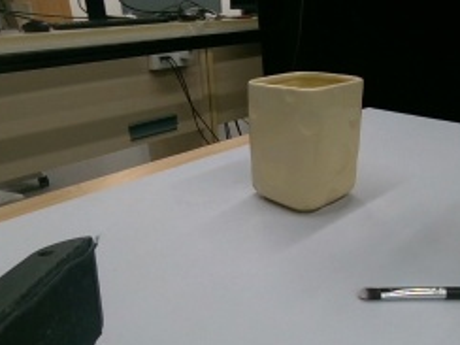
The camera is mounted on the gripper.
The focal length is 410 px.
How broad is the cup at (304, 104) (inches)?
~3.8 inches.

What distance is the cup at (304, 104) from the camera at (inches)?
~12.5 inches.

